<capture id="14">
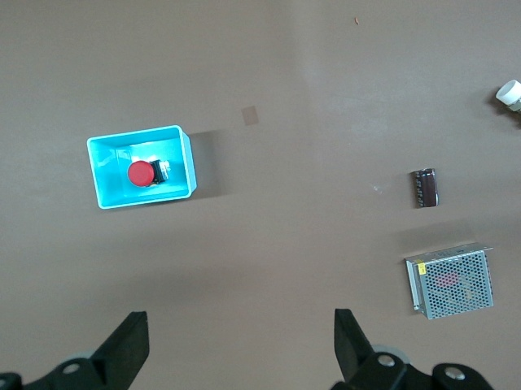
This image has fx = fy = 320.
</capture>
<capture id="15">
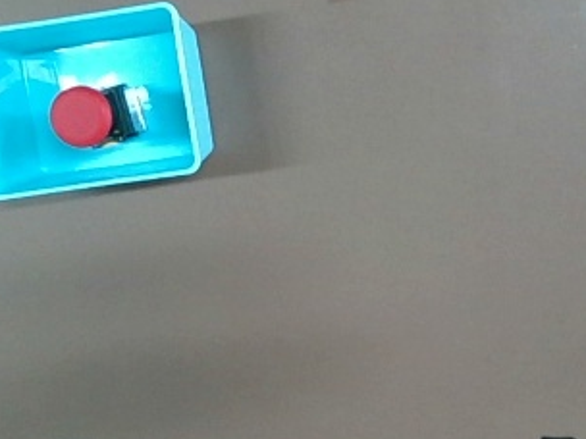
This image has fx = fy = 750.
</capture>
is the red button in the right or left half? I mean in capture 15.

left

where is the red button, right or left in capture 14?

left

